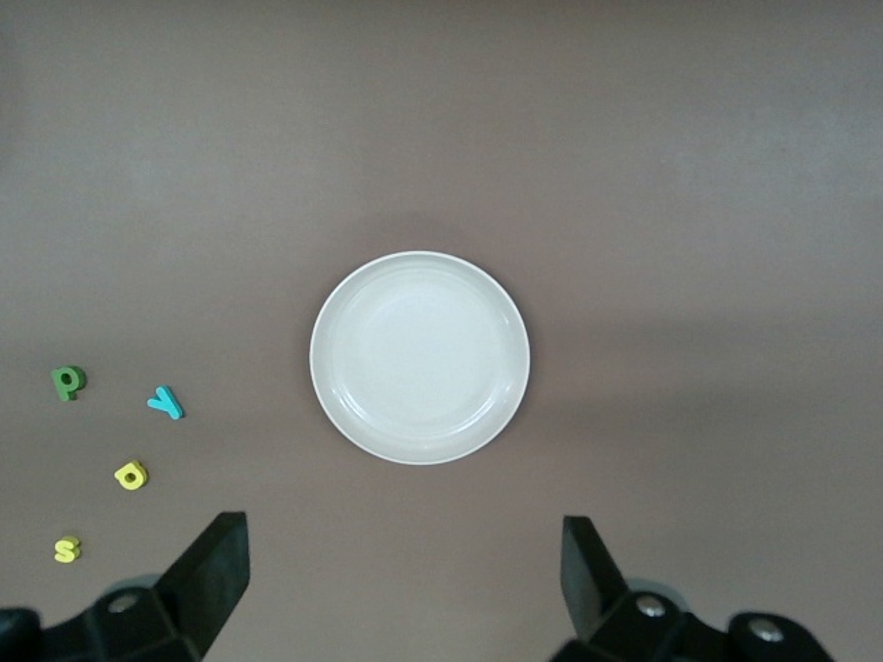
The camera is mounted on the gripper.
Operator: I need to know whether the plate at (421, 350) is less than 80 centimetres from the hand's fingertips.
[A] No
[B] Yes
Robot: B
